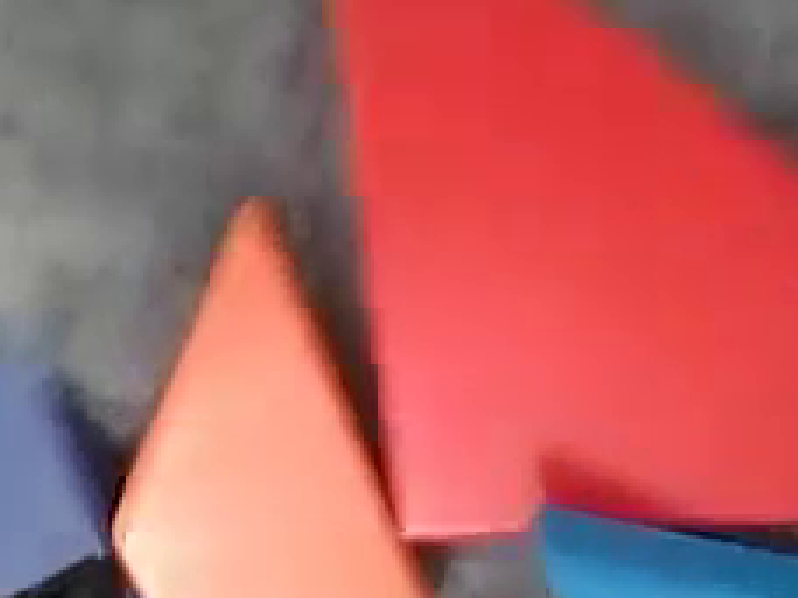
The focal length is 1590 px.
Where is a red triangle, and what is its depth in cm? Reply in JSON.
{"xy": [635, 312], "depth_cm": 14.8}
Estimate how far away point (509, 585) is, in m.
0.163
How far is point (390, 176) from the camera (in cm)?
14.7
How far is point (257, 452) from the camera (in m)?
0.156
